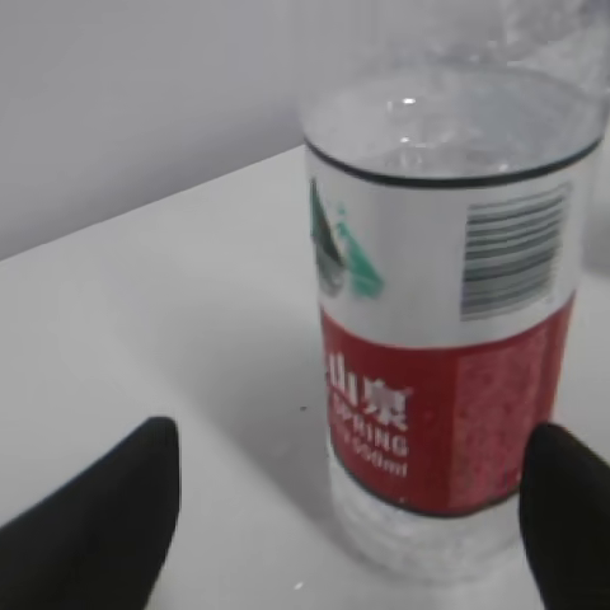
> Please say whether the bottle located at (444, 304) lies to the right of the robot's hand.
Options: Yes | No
Yes
